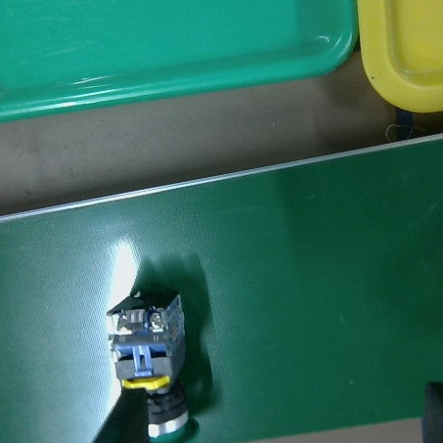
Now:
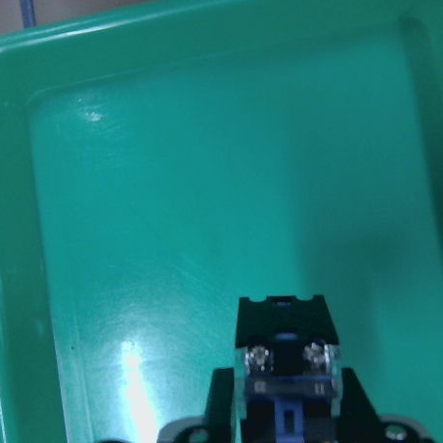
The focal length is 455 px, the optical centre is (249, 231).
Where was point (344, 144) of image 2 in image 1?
out of view
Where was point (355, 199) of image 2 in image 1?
out of view
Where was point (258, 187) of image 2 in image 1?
out of view
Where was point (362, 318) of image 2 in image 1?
out of view
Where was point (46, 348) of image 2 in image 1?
out of view
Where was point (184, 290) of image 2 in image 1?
out of view
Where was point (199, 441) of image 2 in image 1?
on the gripper
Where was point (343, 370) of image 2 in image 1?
on the gripper
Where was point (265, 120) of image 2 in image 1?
out of view
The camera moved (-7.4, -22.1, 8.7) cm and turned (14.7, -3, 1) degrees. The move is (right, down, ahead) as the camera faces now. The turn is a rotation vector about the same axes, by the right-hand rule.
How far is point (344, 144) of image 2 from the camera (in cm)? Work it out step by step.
Same point in image 1: out of view, so can't triangulate
Estimated depth ~ 22.3 cm
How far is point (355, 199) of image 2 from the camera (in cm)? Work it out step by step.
Same point in image 1: out of view, so can't triangulate
Estimated depth ~ 22.2 cm
